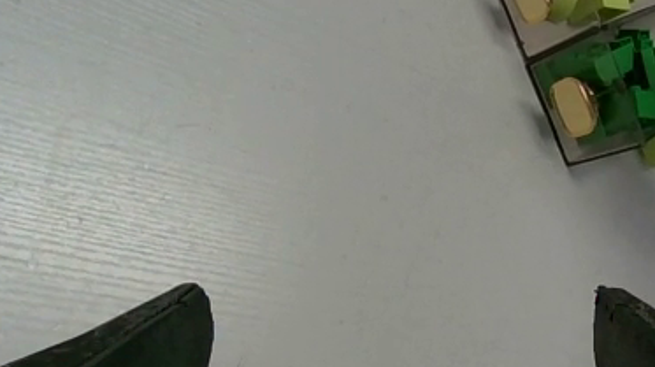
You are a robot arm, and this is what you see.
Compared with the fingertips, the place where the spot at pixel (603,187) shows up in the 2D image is higher.
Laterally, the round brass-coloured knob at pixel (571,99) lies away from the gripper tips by 9.9 cm right.
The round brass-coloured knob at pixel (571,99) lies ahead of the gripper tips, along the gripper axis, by 26.3 cm.
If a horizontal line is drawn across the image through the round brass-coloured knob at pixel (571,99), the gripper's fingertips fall below it.
